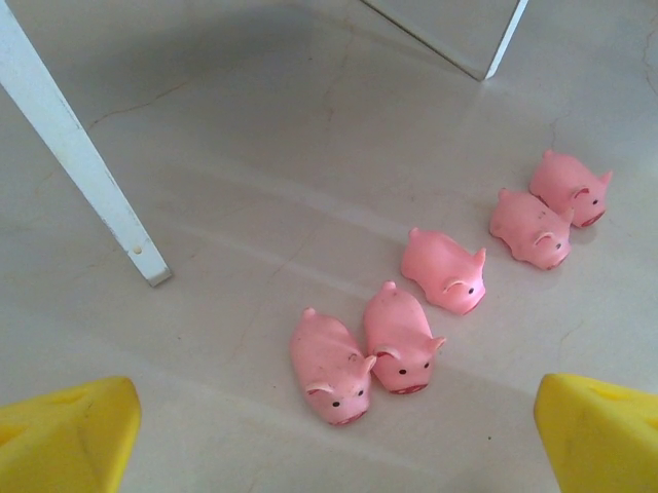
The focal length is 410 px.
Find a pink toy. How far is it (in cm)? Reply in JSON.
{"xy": [562, 182], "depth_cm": 23.6}
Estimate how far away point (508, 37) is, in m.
0.289
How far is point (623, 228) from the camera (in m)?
0.250
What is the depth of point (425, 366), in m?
0.175
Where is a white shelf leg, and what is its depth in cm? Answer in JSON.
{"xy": [26, 79], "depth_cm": 11.0}
